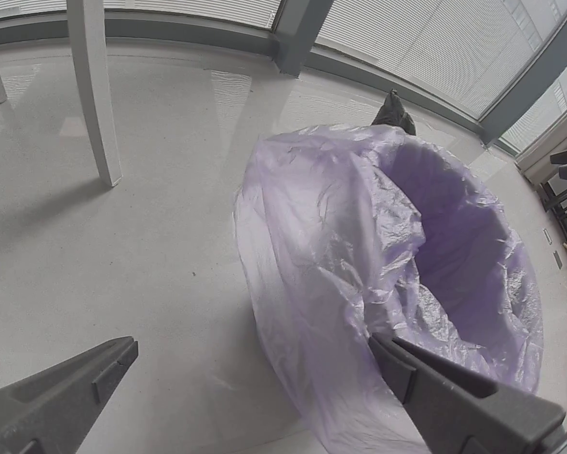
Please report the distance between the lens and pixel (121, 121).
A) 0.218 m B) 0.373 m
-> B
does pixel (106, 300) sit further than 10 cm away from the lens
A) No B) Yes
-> B
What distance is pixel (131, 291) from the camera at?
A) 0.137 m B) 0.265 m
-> B
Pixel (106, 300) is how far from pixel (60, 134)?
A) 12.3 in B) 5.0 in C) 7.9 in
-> A
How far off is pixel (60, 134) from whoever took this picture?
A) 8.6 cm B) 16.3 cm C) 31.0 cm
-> C
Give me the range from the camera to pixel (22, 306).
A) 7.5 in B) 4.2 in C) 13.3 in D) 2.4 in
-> A
